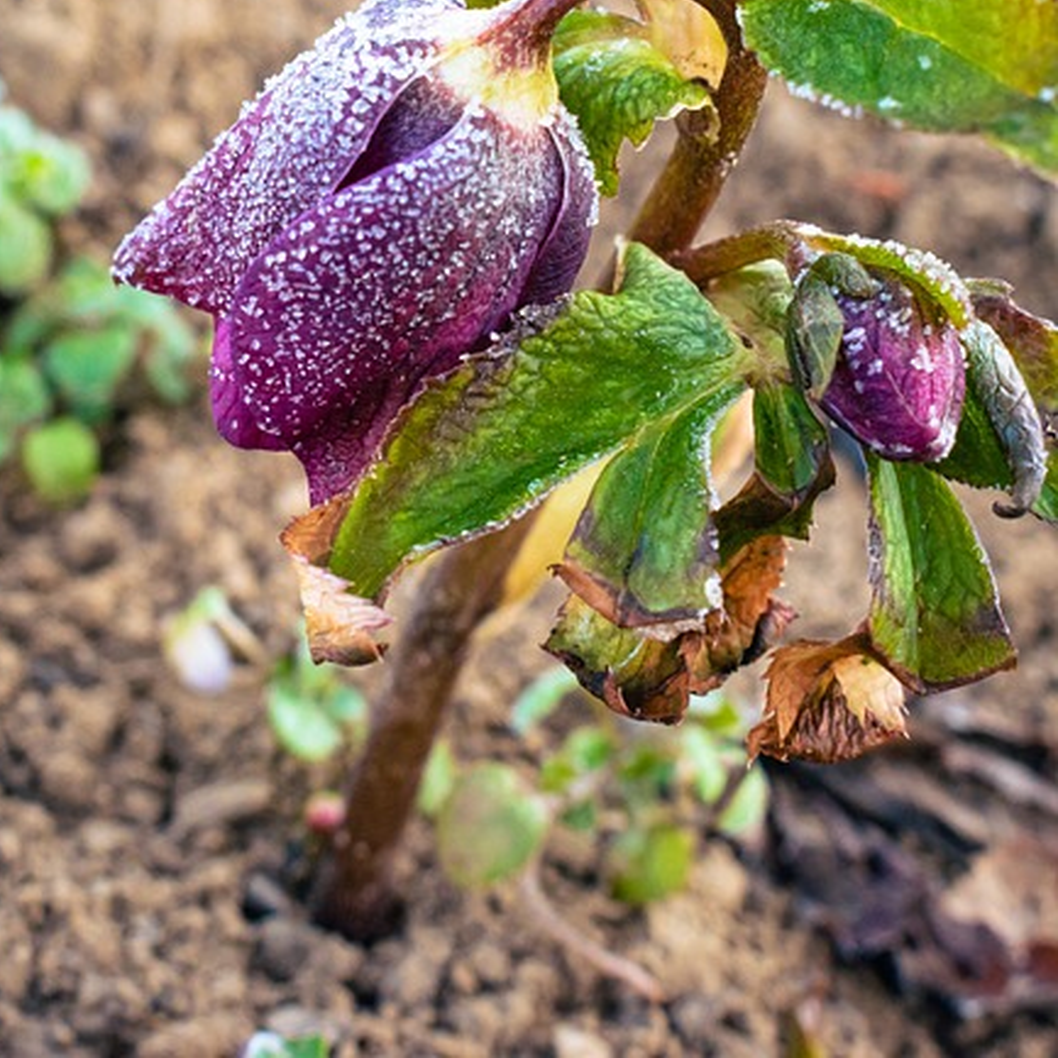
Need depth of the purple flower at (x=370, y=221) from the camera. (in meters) Around 0.262 meters.
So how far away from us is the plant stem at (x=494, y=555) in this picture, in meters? Looks like 0.320 meters.
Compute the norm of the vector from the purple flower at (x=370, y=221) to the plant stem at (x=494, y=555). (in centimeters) Best guess: 7.0 centimeters.
